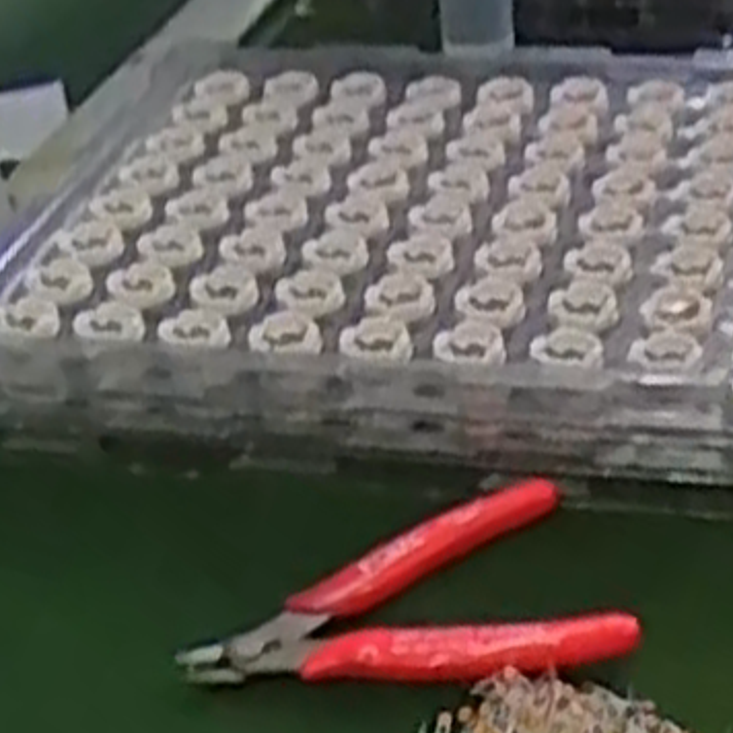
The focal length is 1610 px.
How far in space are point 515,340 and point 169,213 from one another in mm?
170

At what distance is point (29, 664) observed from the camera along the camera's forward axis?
1.511ft

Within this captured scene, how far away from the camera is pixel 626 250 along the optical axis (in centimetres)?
55.9

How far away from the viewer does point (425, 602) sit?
47.2cm

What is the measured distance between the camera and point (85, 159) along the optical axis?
677 millimetres

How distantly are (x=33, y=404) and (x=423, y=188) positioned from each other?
170 mm

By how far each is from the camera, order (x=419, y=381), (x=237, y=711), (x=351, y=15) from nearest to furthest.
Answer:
(x=237, y=711) → (x=419, y=381) → (x=351, y=15)

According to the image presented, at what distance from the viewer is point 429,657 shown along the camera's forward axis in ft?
1.42

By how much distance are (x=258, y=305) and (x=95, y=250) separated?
8.1 centimetres

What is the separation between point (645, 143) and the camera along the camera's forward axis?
624 mm

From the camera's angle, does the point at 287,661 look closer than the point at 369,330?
Yes

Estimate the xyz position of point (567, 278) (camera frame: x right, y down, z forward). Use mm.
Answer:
(68, -29, 542)

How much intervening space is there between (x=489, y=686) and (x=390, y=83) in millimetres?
353

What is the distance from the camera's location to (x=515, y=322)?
0.53 metres

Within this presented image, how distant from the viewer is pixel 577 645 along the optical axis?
0.43 metres

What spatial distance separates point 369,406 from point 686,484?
0.340 ft

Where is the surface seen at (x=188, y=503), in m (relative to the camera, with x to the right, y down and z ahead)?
(-0.060, 0.046, 0.546)

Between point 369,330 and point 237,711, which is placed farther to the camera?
point 369,330

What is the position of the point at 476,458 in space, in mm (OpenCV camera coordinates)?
(35, 29, 508)

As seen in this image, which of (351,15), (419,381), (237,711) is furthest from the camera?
(351,15)

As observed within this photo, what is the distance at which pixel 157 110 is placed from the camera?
0.71 metres

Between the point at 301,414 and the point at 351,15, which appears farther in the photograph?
the point at 351,15

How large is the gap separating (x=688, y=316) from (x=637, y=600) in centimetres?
10.5
